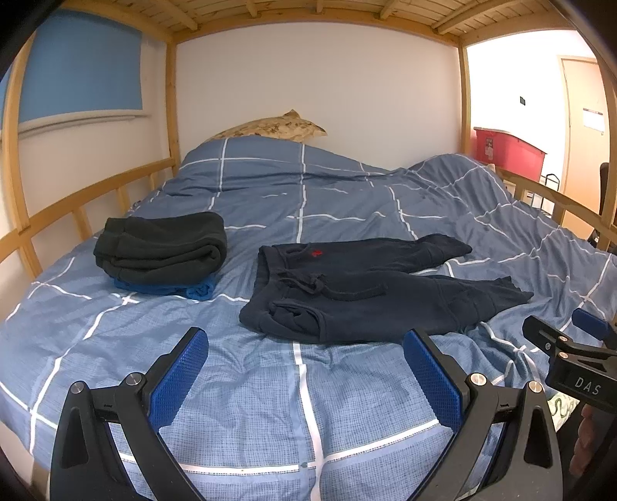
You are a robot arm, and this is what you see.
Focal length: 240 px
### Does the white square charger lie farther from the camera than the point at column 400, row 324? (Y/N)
no white square charger in this image

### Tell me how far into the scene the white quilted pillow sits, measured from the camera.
not in the image

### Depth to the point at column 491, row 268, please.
402 mm

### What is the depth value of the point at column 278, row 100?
1107 mm

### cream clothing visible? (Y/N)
N

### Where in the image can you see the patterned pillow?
column 270, row 127

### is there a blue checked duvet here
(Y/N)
Y

